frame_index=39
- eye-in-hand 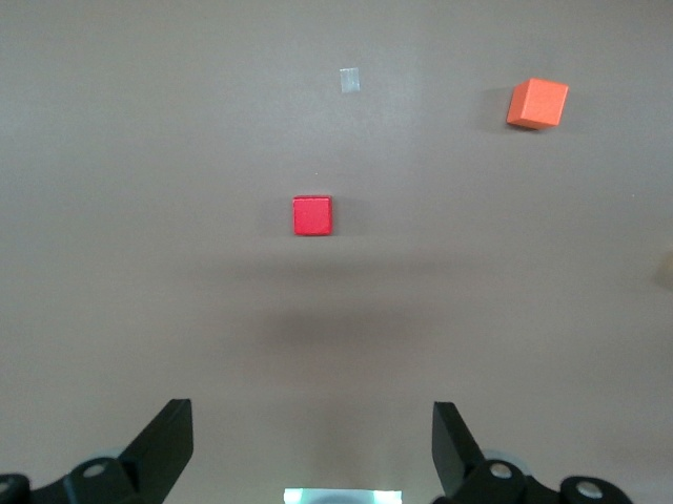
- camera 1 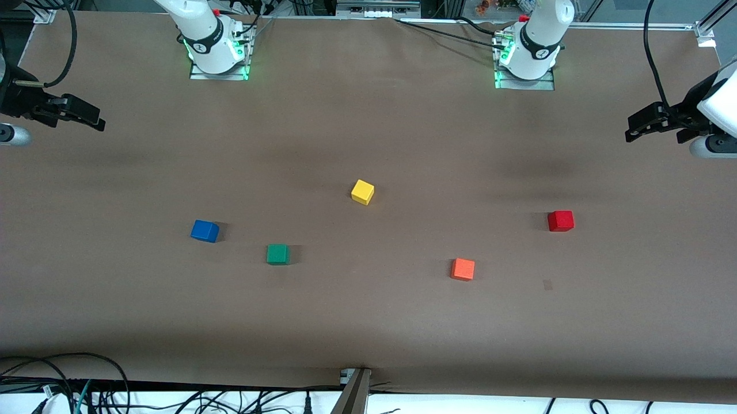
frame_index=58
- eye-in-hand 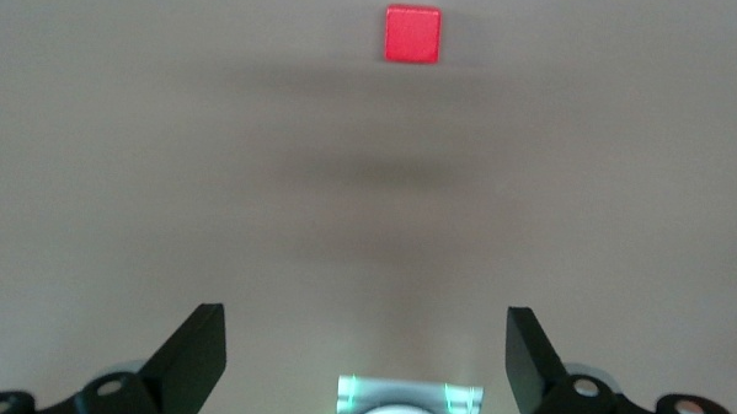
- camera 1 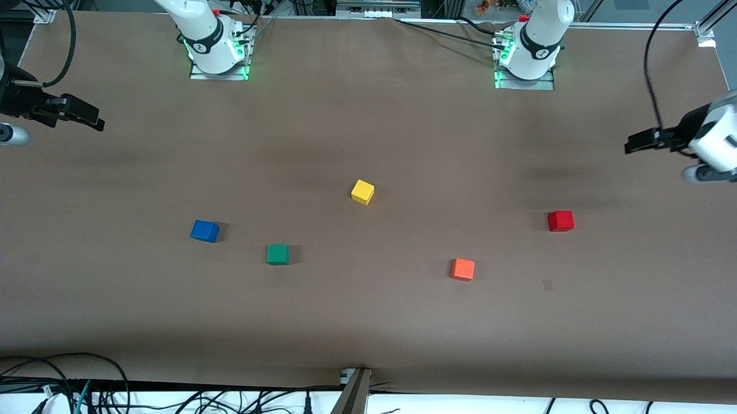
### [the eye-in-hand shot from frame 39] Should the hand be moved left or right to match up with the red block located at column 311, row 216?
Left

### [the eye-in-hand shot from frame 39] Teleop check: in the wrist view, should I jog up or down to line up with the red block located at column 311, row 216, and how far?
Up: 3.2 inches

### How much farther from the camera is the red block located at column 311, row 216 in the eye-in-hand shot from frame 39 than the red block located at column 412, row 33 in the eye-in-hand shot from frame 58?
4.1 inches

